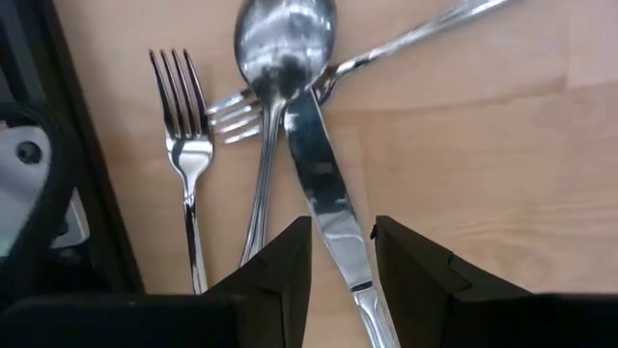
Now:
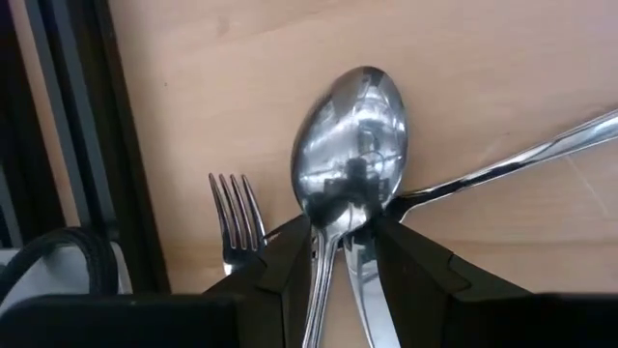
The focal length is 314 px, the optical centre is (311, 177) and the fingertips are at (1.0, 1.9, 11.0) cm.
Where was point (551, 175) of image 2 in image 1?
[446, 46]
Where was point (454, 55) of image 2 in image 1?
out of view
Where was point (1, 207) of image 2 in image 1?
out of view
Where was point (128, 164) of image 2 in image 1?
[55, 46]
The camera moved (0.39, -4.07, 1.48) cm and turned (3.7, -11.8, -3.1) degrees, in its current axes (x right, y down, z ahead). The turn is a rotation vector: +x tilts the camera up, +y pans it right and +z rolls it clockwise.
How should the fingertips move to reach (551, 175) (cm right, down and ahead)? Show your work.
In image 1: (446, 46)
Lens distortion: small
Corrected for the turn = (446, 46) rotated by (-3.7, 11.8, 3.1) degrees = (534, 65)
Parallax in y = 65 - 175 = -110 px
Pixels from centre = 65 - 177 = -112 px
Depth = (focal length · move down - pixels from centre · move ahead) / parallax = (314 · (-4.07) - (-112) · 1.48) / (-110) = (-1277.98 - (-165.76)) / (-110) = -1112.22 / (-110) = 10.1 cm
Right of the camera = (x - centre x) · depth / focal length = (551 - 311) · 10.1 / 314 = 7.7 cm
Down from the camera = (y - centre y) · depth / focal length = (175 - 177) · 10.1 / 314 = -0.1 cm
From the fingertips = (right, down, depth) - fingertips = (7.7, -0.1, 10.1) - (1.0, 1.9, 11.0) = (6.7, -2.0, -0.9) cm
Would closing now pinch that exact spot? no
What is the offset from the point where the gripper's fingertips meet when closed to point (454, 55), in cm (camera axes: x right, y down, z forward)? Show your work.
In image 1: out of view, so can't triangulate
Estimated depth ≈ 10.1 cm
Right of the camera = (x - centre x) · depth / focal length = (454 - 311) · 10.1 / 314 = 4.6 cm
Down from the camera = (y - centre y) · depth / focal length = (55 - 177) · 10.1 / 314 = -3.9 cm
From the fingertips = (right, down, depth) - fingertips = (4.6, -3.9, 10.1) - (1.0, 1.9, 11.0) = (3.6, -5.8, -0.9) cm
Would closing now pinch that exact spot? no
